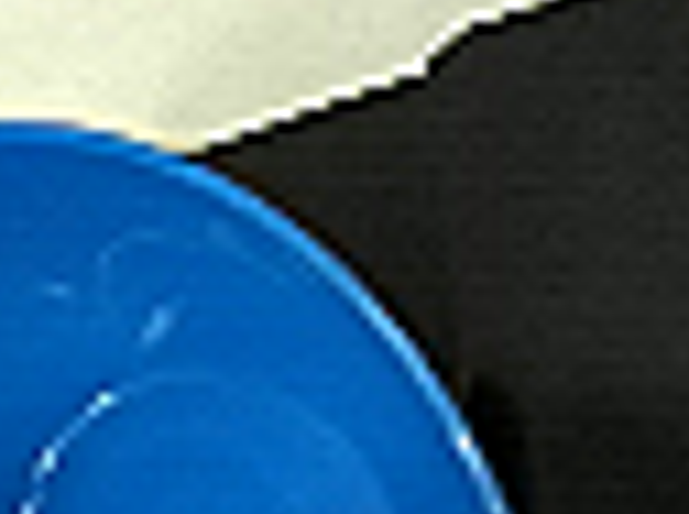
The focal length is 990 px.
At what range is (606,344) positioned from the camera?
0.432m

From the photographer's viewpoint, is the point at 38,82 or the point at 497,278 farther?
the point at 38,82

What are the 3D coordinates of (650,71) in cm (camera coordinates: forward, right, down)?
(46.6, 14.4, -8.7)

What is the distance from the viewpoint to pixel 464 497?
0.458 feet

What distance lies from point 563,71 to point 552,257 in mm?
95

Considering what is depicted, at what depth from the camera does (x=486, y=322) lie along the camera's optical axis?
0.462m

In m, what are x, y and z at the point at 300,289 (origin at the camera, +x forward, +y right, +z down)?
(0.158, -0.007, 0.005)

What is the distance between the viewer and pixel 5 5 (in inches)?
39.87

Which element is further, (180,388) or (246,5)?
(246,5)

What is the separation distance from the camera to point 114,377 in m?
0.193

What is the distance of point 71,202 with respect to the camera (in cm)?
17.1

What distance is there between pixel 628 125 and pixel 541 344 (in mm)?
111

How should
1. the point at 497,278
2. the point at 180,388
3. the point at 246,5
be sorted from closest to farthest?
the point at 180,388, the point at 497,278, the point at 246,5

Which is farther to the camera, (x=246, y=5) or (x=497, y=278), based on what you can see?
(x=246, y=5)

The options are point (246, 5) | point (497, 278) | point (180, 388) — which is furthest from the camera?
point (246, 5)

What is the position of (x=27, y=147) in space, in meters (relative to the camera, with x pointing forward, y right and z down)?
(0.165, -0.051, -0.018)

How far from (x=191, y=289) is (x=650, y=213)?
0.316 m

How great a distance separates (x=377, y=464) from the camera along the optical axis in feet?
0.548

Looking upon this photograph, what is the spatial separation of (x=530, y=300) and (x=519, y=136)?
0.276ft

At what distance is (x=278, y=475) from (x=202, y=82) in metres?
0.739

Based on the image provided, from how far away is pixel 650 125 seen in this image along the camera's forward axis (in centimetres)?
45.8

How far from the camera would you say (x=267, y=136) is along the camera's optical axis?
0.665 metres

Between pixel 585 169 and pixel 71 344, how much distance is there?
325mm
